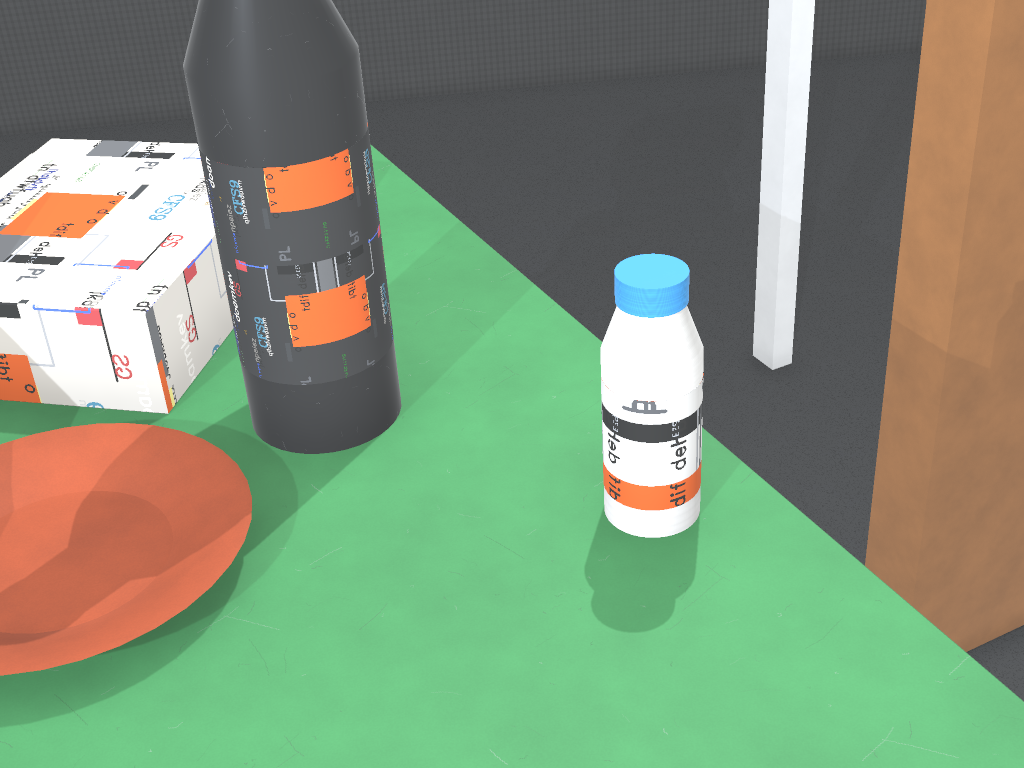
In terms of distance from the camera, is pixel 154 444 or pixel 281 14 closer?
pixel 281 14

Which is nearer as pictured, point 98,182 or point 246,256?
point 246,256

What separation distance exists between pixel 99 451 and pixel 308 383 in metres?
0.11

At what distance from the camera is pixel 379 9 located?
342.4cm

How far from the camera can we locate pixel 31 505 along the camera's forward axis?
628 millimetres

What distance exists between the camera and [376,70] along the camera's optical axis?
3.51 m

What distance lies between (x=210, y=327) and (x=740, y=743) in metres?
0.38

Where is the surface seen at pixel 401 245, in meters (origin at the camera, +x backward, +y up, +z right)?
(-0.842, 0.086, -0.069)

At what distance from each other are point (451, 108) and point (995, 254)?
224.0cm

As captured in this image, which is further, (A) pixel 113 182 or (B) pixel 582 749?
(A) pixel 113 182

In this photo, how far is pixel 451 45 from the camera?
11.459 feet

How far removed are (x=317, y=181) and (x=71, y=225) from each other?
230 mm

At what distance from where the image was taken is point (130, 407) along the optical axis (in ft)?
2.29

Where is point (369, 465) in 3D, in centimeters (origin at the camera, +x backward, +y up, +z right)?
(-64.7, -3.9, -6.8)

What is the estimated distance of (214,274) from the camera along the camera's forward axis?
73.6 cm

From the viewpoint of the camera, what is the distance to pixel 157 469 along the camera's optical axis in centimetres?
63.5

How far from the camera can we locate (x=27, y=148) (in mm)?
3410
